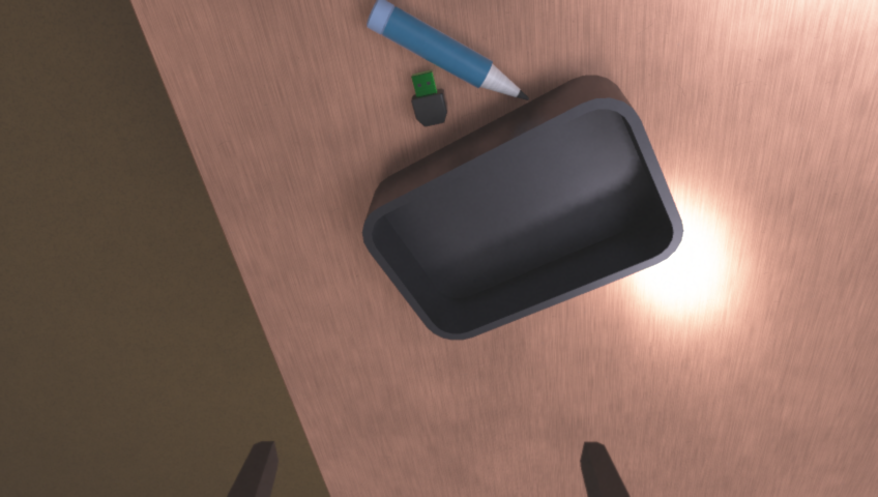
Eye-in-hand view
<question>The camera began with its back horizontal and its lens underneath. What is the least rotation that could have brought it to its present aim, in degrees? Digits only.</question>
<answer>33</answer>
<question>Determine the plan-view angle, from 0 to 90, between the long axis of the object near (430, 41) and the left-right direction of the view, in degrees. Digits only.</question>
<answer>28</answer>
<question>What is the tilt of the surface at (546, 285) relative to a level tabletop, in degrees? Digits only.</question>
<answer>90</answer>
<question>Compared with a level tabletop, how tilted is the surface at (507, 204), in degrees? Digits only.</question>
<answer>0</answer>
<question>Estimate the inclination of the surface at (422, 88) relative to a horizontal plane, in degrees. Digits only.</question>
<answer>0</answer>
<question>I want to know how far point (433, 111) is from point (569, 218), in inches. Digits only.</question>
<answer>4</answer>
